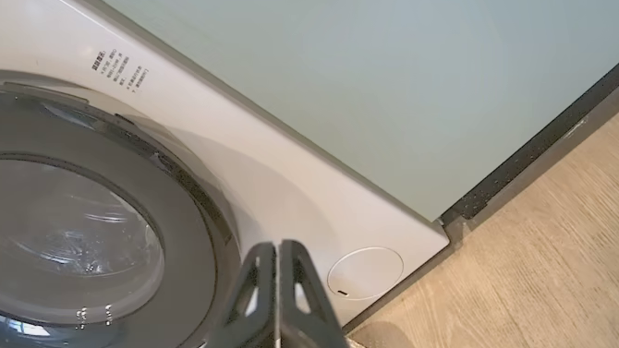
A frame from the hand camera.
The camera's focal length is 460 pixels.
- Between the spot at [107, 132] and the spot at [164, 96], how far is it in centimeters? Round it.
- Just about 7 centimetres.
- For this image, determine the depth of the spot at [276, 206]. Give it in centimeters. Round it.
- The spot at [276, 206] sits about 56 centimetres away.
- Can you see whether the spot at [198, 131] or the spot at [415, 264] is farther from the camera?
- Looks like the spot at [415, 264].
